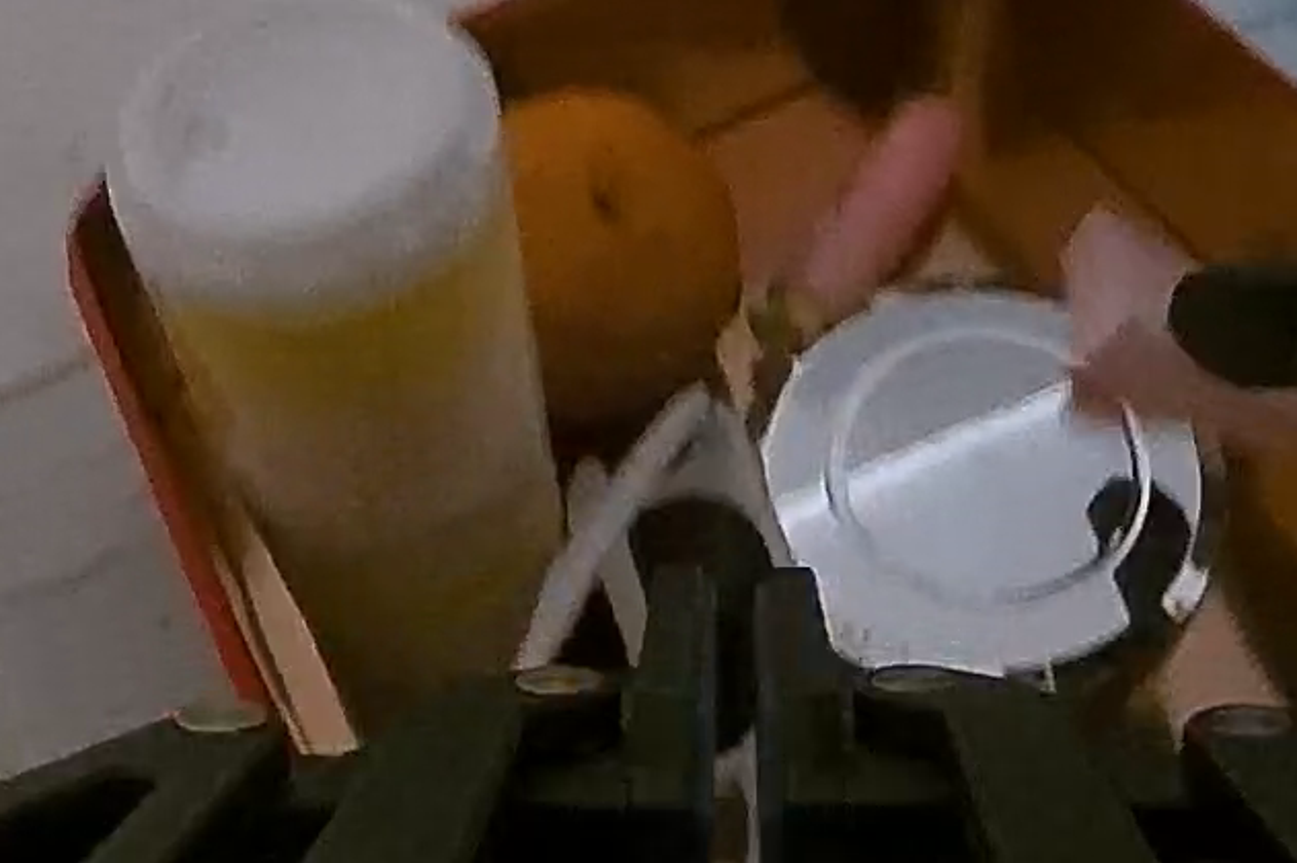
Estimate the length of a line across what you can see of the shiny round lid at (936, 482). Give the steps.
Physical size ≈ 6.7 cm
Edge pixels: (769, 482), (1205, 482)
Apparent size = 1205 - 769 = 436 px
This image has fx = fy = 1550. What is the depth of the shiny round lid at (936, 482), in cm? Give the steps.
Depth = focal length × physical size / apparent size = 1550 × 6.7 / 436 = 23.8 cm
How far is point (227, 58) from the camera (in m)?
0.168
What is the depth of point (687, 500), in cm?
21.5
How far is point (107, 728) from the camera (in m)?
0.233
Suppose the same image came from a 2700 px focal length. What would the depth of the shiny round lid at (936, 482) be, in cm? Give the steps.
Depth = focal length × physical size / apparent size = 2700 × 6.7 / 436 = 41.5 cm
